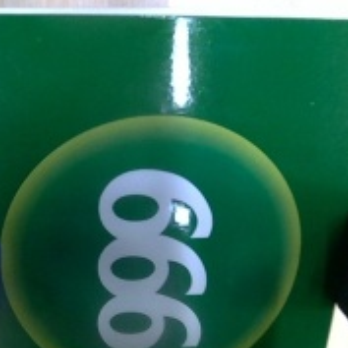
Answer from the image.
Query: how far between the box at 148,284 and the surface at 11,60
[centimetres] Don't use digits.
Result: five centimetres
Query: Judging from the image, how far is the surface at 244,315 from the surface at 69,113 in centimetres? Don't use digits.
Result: five centimetres
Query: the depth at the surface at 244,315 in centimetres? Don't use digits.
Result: nine centimetres
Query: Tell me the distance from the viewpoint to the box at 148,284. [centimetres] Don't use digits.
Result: eight centimetres
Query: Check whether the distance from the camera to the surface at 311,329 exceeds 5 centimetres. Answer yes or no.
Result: yes
